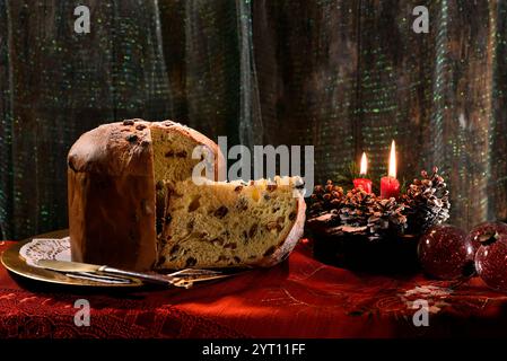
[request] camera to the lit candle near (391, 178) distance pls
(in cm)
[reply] 107.5
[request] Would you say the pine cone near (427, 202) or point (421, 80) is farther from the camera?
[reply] point (421, 80)
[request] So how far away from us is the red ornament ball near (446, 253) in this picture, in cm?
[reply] 96.5
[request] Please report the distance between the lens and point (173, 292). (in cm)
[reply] 92.7
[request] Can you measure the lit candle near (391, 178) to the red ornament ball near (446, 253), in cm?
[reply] 14.7
